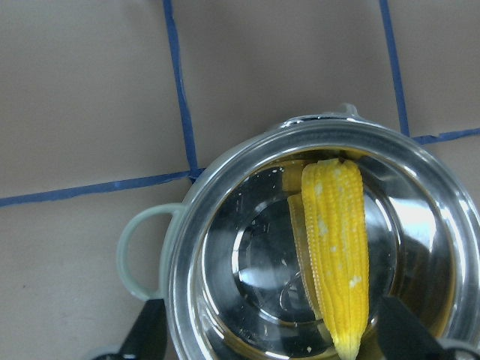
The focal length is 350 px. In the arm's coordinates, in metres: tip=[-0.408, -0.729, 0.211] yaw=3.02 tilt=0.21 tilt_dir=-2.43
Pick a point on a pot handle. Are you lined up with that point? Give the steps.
Pot handle: at (159, 210)
Going straight down, the gripper lands at: (232, 250)
Offset right in the image: about -0.059 m
Offset up in the image: about 0.042 m
Image right, in the arm's axes = (cos(yaw), sin(yaw)) = (cos(3.02), sin(3.02)) = (-0.993, 0.121)
Image up, in the arm's axes = (-sin(yaw), cos(yaw)) = (-0.121, -0.993)
Move = offset right * image right + offset up * image up = -0.059 * (-0.993, 0.121) + 0.042 * (-0.121, -0.993) = (0.054, -0.049) m
New position = tip + move = (-0.408, -0.729) + (0.054, -0.049) = (-0.354, -0.778) m
Length of the move = sqrt(0.054^2 + (-0.049)^2) = 0.073 m
Lined up (within 0.02 m)? 0.073 >= 0.02, so no
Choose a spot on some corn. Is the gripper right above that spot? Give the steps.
Corn: at (332, 185)
Going straight down, the gripper lands at: (232, 250)
Offset right in the image: about 0.075 m
Offset up in the image: about 0.057 m
Image right, in the arm's axes = (cos(yaw), sin(yaw)) = (cos(3.02), sin(3.02)) = (-0.993, 0.121)
Image up, in the arm's axes = (-sin(yaw), cos(yaw)) = (-0.121, -0.993)
Move = offset right * image right + offset up * image up = 0.075 * (-0.993, 0.121) + 0.057 * (-0.121, -0.993) = (-0.081, -0.048) m
New position = tip + move = (-0.408, -0.729) + (-0.081, -0.048) = (-0.489, -0.777) m
Length of the move = sqrt((-0.081)^2 + (-0.048)^2) = 0.094 m
Lined up (within 0.02 m)? 0.094 >= 0.02, so no
